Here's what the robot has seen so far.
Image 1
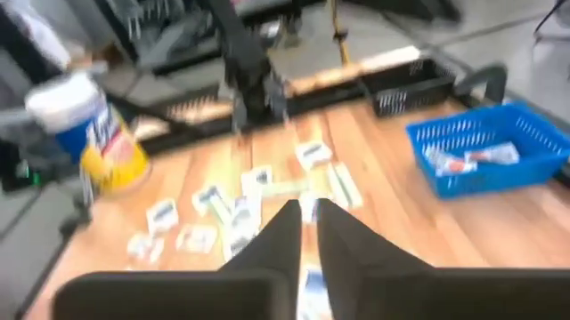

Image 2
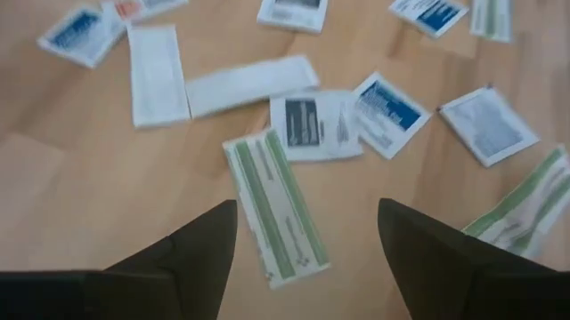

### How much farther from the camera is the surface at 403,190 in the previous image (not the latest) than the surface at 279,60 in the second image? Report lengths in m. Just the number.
0.19

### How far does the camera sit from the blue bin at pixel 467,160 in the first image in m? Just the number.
0.40

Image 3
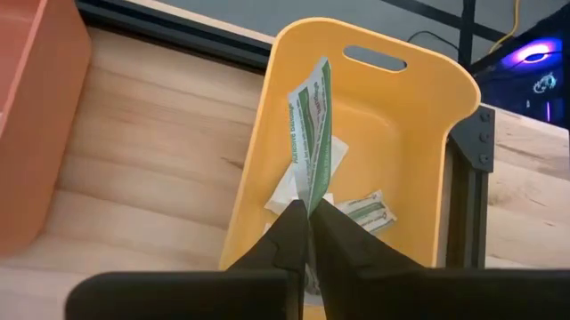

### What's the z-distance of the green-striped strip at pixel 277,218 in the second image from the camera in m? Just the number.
0.16

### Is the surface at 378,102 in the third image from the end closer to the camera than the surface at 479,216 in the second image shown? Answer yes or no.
no

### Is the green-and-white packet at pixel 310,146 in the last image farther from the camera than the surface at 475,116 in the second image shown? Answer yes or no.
no

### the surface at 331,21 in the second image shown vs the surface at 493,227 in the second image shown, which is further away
surface at 331,21 in the second image shown

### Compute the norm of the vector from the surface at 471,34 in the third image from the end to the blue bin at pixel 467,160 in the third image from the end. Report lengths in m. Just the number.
2.89

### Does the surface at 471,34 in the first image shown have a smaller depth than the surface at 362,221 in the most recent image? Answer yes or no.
no

